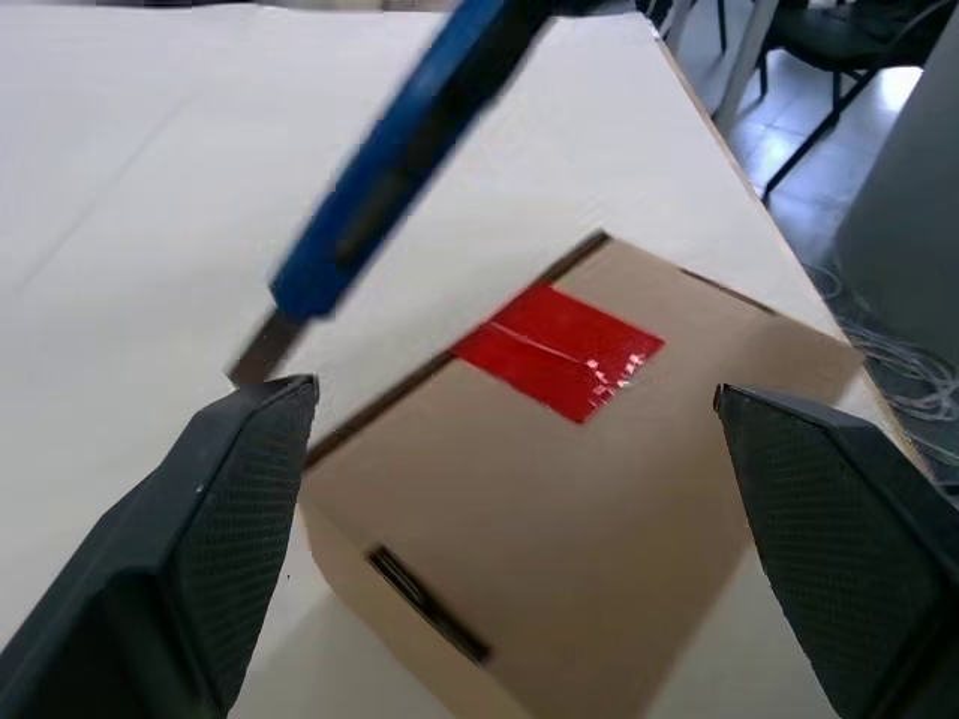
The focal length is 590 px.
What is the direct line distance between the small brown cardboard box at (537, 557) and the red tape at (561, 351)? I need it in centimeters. 6.3 cm
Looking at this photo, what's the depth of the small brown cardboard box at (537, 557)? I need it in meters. 0.122 m
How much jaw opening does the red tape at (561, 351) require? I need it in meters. 0.043 m
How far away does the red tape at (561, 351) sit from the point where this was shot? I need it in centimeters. 16.6 cm
